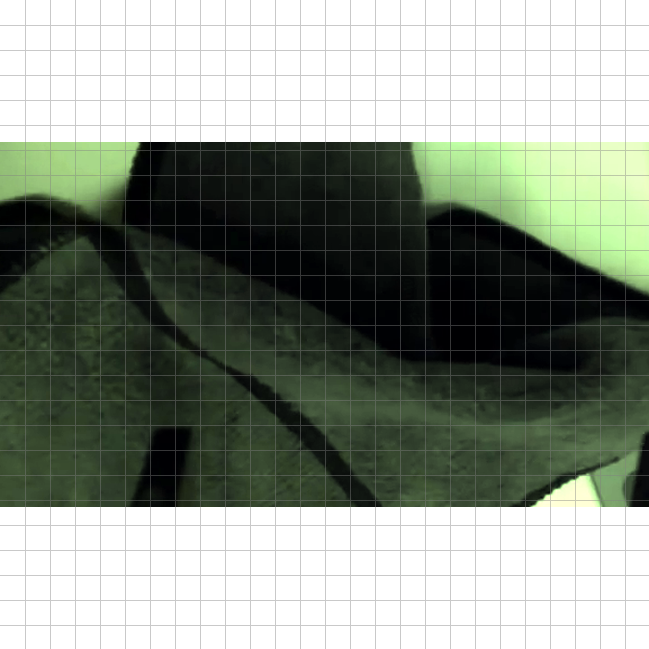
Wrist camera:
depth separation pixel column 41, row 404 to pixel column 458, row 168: 5.6cm.
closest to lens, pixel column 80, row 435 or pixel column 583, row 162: Pixel column 80, row 435.
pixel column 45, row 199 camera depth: 22.1cm.
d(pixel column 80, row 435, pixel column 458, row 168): 12.3cm.
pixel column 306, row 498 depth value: 20.8cm.
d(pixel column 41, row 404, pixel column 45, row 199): 7.2cm.
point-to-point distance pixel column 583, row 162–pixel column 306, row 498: 11.6cm.
